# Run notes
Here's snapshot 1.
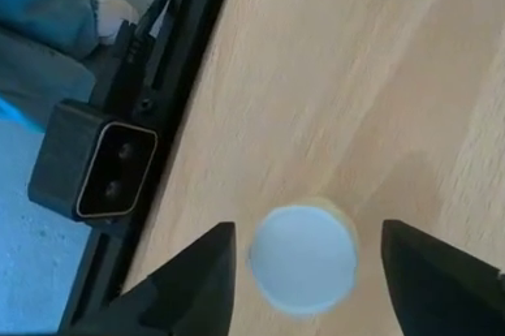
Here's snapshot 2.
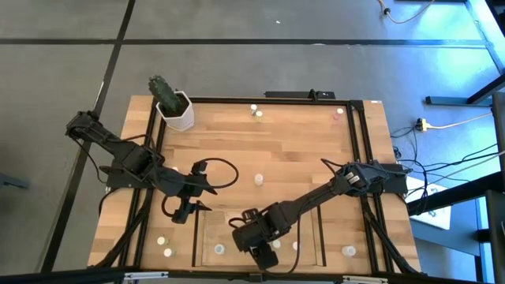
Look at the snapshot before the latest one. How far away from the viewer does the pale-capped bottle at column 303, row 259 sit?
Approximately 4.0 inches.
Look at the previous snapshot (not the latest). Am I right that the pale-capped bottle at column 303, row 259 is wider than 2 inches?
No.
